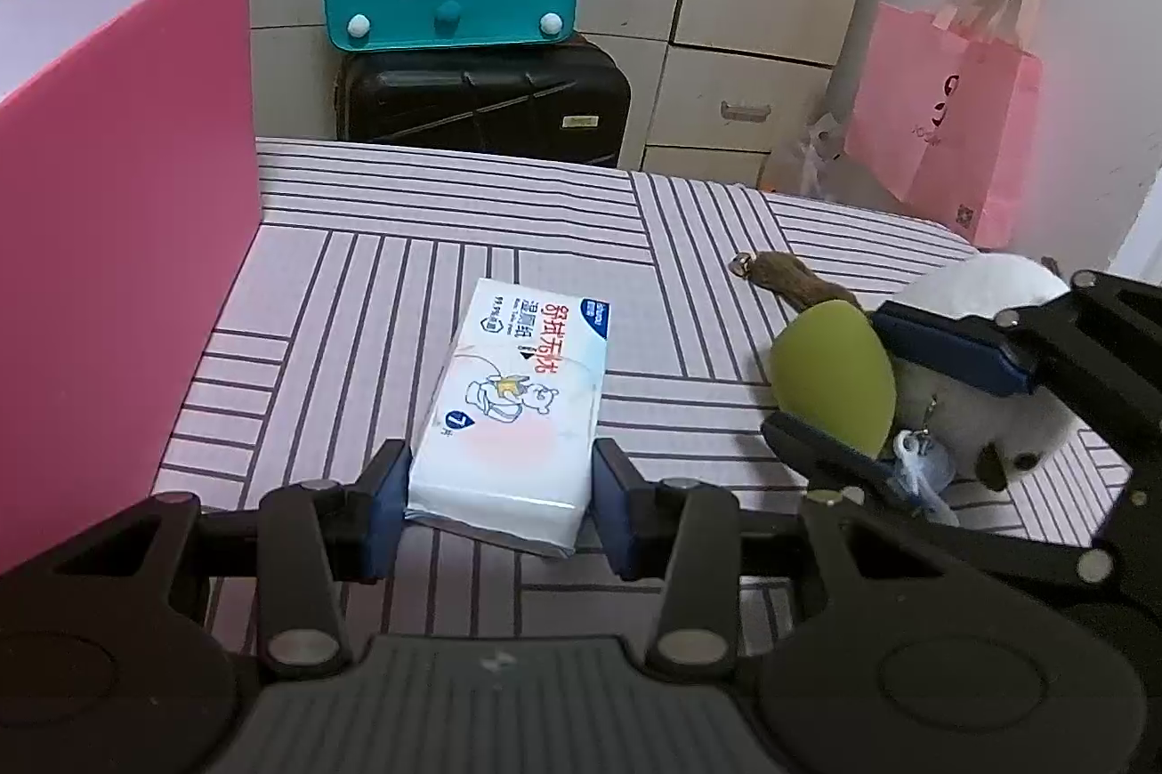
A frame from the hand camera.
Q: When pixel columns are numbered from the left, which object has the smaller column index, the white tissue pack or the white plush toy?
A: the white tissue pack
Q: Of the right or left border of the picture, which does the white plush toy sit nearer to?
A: right
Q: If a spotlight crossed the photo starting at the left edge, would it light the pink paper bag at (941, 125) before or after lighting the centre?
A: after
